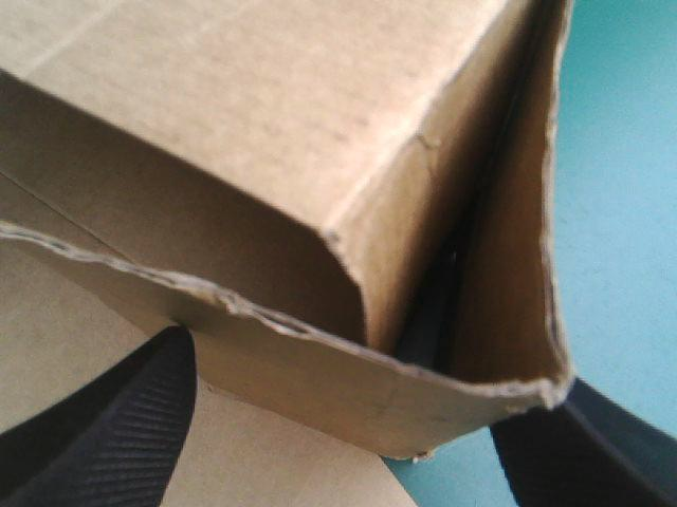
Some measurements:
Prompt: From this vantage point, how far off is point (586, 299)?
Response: approx. 25.8 cm

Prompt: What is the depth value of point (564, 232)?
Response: approx. 27.3 cm

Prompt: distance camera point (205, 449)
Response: approx. 23.1 cm

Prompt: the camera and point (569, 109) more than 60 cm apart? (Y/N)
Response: N

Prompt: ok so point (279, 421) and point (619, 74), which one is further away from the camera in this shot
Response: point (619, 74)

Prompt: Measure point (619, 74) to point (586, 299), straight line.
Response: approx. 14.6 cm

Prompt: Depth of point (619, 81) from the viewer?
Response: approx. 31.2 cm

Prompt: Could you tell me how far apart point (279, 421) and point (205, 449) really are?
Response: approx. 3.4 cm

